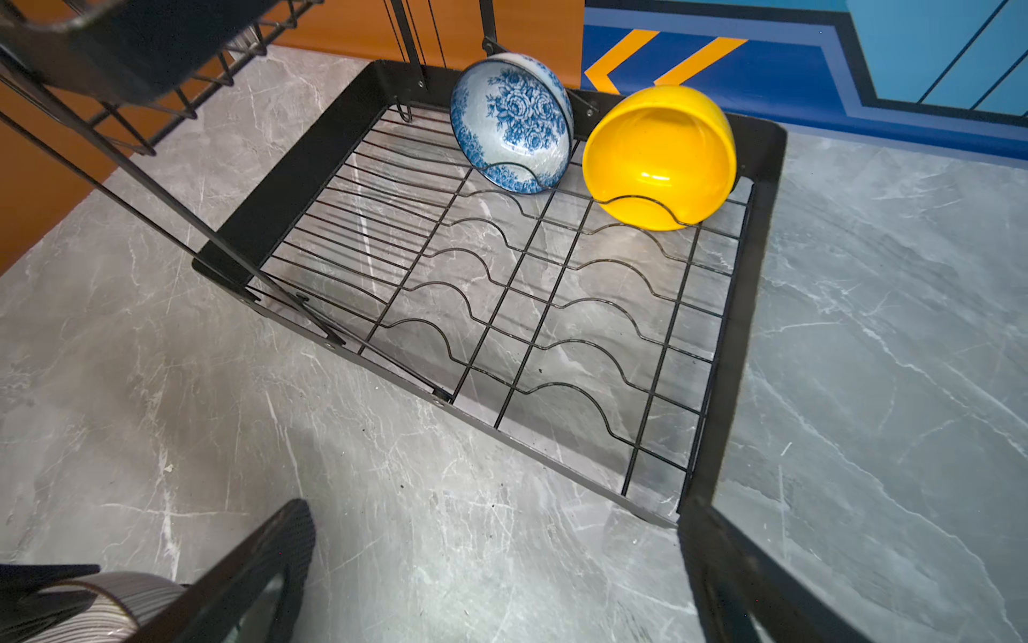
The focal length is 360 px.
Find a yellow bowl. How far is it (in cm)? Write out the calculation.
Location: (662, 143)
Edge pixels: (626, 98), (697, 223)
Size in the image = √((697 - 626)² + (223 - 98)²) = 144 px
Actual size ≈ 11.0 cm
Distance from the camera = focal length · actual size / size in the image = 360 · 11.0 / 144 = 27.5 cm
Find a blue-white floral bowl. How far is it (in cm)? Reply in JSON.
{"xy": [508, 103], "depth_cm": 34.4}
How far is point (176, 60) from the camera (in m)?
0.09
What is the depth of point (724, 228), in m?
0.31
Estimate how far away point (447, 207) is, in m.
0.38
